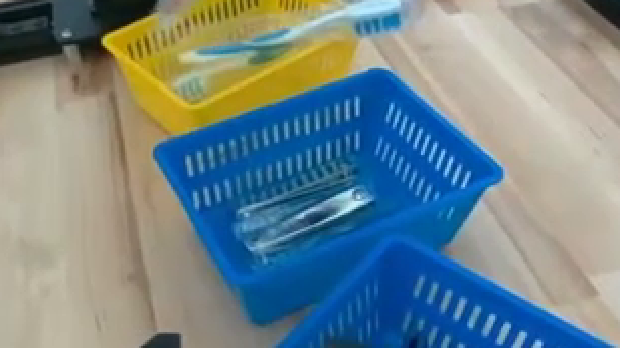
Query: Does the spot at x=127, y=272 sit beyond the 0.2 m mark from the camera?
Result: Yes
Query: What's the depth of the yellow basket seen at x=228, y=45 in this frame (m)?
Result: 0.443
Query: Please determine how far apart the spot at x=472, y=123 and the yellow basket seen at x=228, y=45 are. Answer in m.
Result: 0.172
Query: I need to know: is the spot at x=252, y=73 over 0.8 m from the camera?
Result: No
